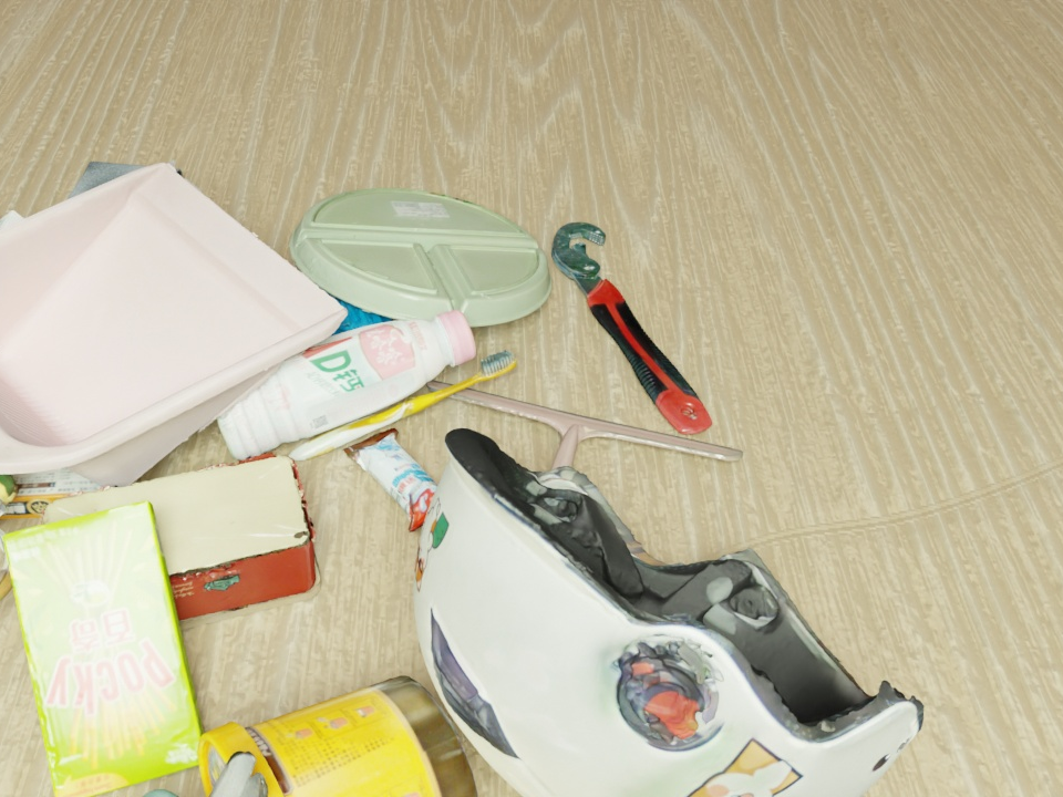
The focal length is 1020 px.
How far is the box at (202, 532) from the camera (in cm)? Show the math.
Endpoints: (43, 520), (296, 467)
Actual size ≈ 16.8 cm
Size in pixels = sqrt((296 - 43)^2 + (520 - 467)^2) = 258 px
Depth = focal length * actual size / size in pixels = 1020 * 16.8 / 258 = 66.4 cm
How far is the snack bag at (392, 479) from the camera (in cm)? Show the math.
Endpoints: (354, 444), (421, 526)
Actual size ≈ 7.6 cm
Size in pixels = sqrt((421 - 354)^2 + (526 - 444)^2) = 106 px
Depth = focal length * actual size / size in pixels = 1020 * 7.6 / 106 = 73.1 cm
